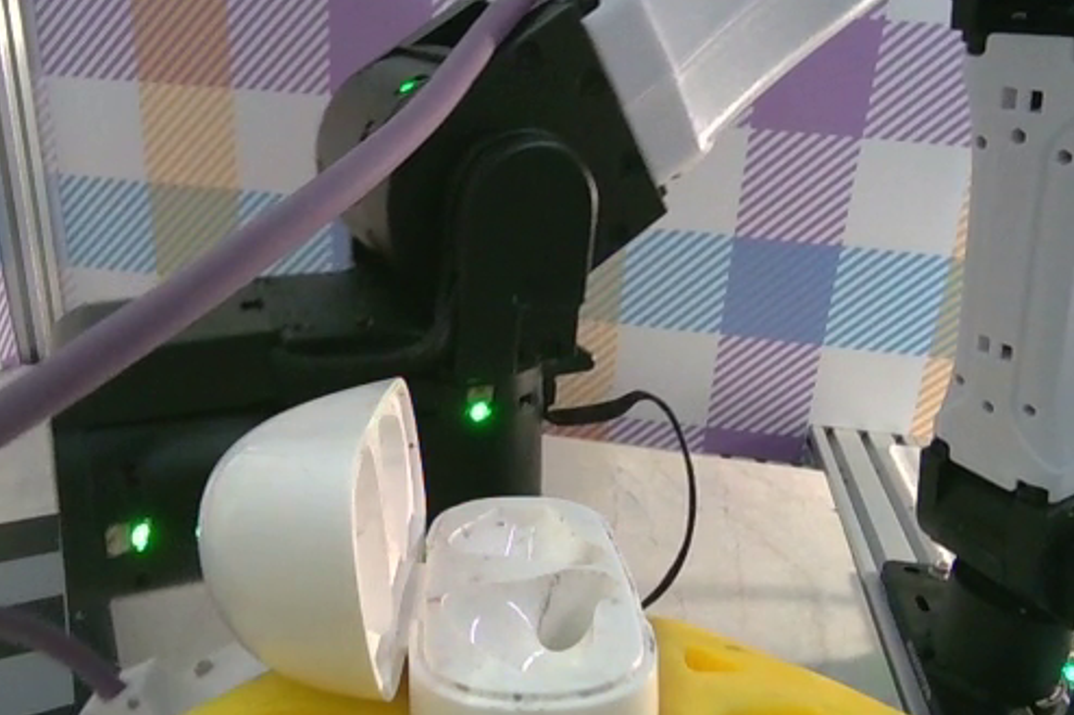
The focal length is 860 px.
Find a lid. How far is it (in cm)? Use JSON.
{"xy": [314, 511], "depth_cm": 6.4}
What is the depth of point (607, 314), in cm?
75.2
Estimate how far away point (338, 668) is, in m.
0.065
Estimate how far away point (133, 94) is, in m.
0.750
